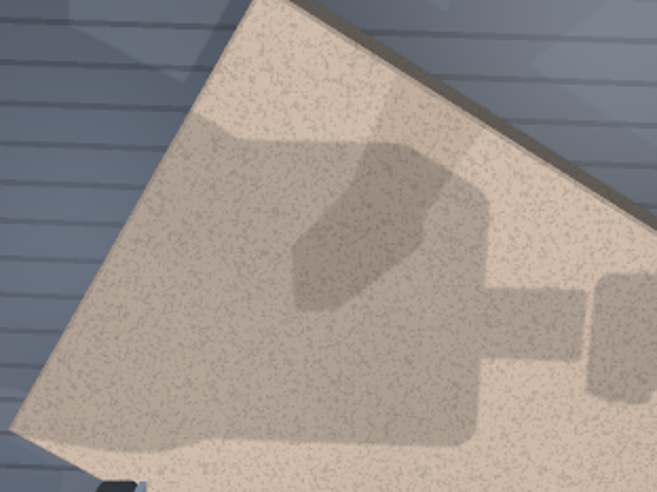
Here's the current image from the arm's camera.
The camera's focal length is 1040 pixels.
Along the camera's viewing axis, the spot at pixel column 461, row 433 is 21.8 cm out.
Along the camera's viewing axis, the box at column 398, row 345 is 21.3 cm out.
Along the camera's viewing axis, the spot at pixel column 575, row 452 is 21.8 cm out.
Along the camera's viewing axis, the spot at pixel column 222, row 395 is 22.0 cm out.
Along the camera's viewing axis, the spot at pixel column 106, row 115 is 22.6 cm out.
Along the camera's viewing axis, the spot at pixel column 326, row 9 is 21.3 cm out.
